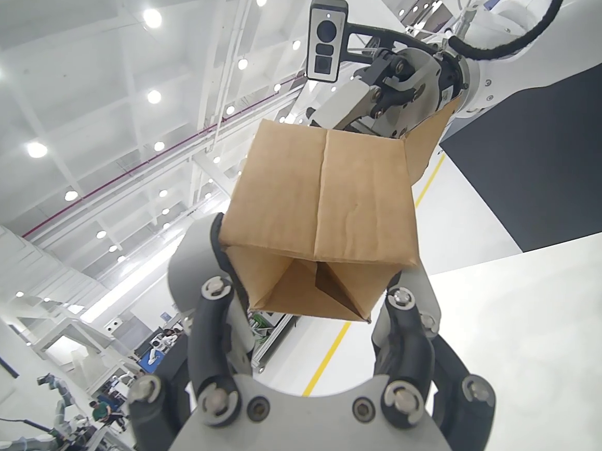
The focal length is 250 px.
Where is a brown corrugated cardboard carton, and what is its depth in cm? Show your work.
Pixel: (319, 229)
Endpoints: (240, 177), (414, 219)
Apparent size = sqrt((414 - 240)**2 + (219 - 177)**2) = 179 px
Physical size ~ 8.3 cm
Depth = focal length * physical size / apparent size = 250 * 8.3 / 179 = 11.6 cm
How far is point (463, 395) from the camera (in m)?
0.072
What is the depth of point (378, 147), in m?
0.136
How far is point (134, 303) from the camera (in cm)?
615.4
